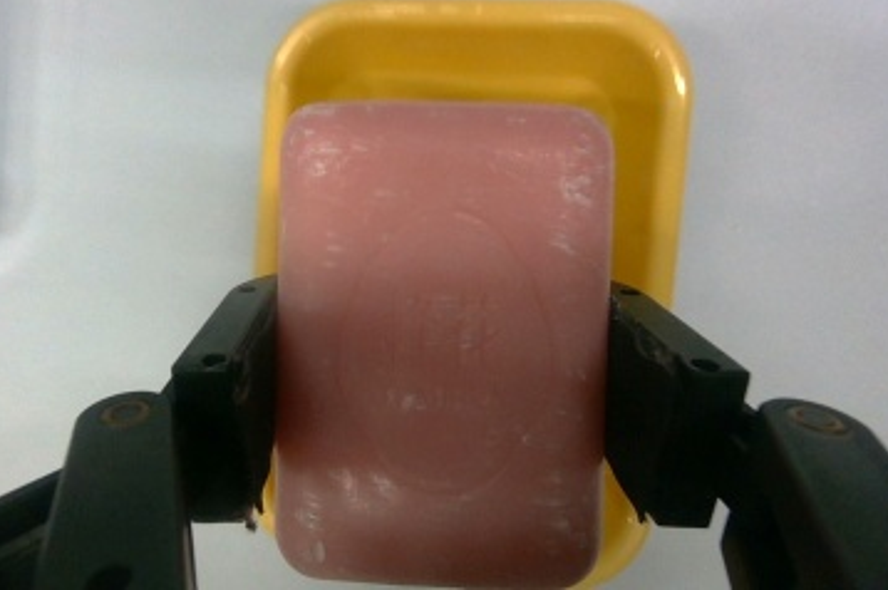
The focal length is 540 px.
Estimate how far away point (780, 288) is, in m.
0.144
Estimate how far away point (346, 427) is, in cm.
7.6
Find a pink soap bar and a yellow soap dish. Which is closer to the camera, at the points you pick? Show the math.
Pink soap bar: at (445, 343), depth ≈ 7.4 cm
Yellow soap dish: at (472, 58), depth ≈ 12.6 cm
Compare the depths: 7.4 < 12.6
Closer to the camera: pink soap bar
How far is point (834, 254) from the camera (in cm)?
14.2
